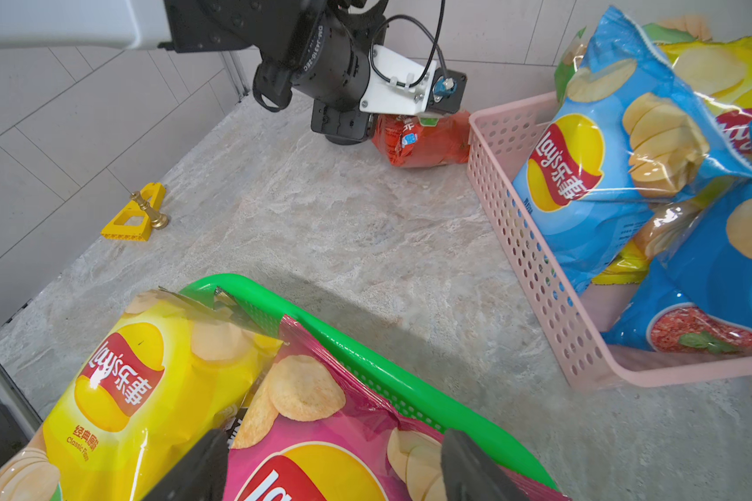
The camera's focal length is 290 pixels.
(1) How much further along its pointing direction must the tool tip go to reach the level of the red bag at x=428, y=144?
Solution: About 38.3 centimeters, forward only.
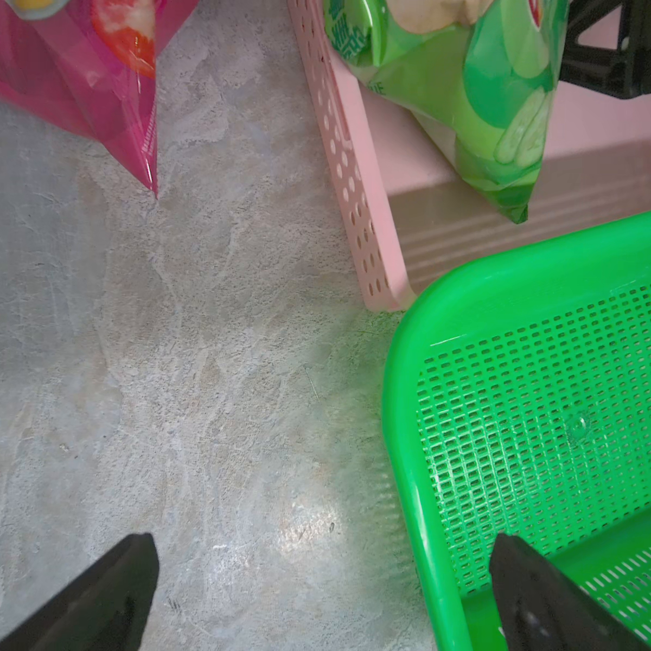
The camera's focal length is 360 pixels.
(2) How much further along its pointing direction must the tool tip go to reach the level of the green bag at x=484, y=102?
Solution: About 14.0 centimeters, forward only.
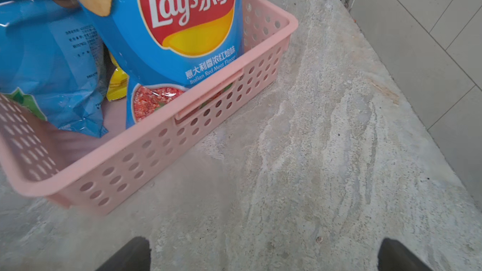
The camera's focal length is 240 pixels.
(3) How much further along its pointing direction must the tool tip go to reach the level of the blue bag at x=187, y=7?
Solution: About 12.3 centimeters, forward only.
